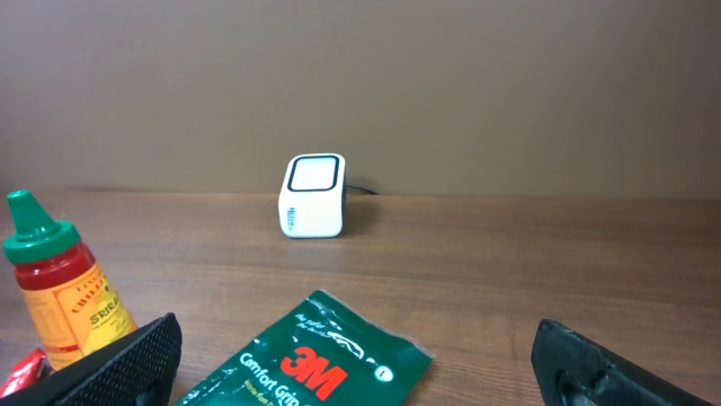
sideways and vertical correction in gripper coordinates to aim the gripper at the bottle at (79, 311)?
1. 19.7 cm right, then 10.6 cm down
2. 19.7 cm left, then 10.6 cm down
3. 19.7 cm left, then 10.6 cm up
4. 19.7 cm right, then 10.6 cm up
2

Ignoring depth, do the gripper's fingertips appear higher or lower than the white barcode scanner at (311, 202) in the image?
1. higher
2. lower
2

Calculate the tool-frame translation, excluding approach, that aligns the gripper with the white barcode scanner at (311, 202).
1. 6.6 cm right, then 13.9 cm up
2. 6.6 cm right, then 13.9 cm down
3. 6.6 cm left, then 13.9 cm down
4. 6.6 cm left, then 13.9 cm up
3

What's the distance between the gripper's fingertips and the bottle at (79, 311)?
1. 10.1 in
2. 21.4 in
1

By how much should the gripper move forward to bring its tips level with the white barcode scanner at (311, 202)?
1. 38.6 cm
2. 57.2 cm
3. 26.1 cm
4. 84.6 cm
1

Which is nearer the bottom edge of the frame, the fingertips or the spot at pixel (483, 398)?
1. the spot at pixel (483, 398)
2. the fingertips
1

